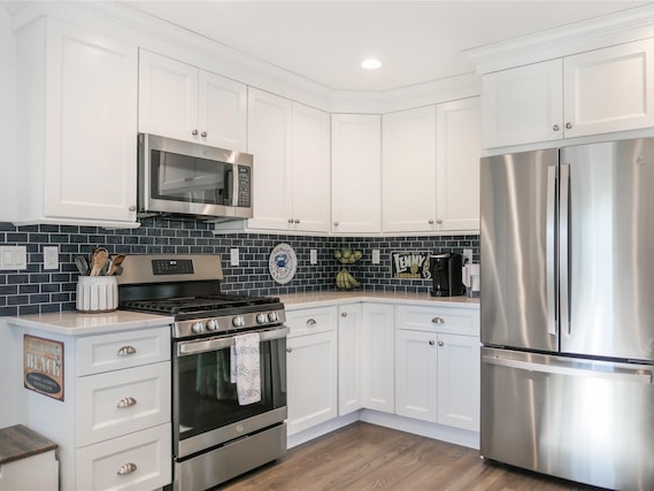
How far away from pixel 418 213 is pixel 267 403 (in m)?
1.75

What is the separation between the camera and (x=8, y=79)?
253cm

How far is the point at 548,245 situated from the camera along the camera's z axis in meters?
2.79

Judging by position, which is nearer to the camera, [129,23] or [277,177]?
[129,23]

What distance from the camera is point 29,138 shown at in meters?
2.48

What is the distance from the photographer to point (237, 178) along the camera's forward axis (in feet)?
10.4

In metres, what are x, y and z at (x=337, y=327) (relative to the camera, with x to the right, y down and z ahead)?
(0.07, 0.55, 3.57)

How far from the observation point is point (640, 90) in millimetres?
2632

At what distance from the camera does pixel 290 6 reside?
2.59m

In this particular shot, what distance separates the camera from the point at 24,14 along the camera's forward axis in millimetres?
2466

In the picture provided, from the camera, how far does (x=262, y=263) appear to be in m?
3.85

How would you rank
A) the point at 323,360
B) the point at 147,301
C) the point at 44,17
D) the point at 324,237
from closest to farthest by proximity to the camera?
the point at 44,17 → the point at 147,301 → the point at 323,360 → the point at 324,237

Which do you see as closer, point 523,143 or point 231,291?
point 523,143

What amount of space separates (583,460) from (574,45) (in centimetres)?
219

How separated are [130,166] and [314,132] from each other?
1537 millimetres

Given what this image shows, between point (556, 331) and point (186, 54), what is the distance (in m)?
2.53

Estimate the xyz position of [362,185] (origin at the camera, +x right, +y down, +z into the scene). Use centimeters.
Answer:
(27, -46, 402)

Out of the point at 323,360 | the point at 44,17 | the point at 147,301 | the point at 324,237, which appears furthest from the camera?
the point at 324,237

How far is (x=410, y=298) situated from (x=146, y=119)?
6.69ft

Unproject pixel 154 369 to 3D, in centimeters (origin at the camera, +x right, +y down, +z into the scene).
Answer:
(-79, 57, 242)

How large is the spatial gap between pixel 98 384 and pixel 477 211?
254cm

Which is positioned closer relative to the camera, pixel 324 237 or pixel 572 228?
pixel 572 228

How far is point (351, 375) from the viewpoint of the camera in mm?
3678
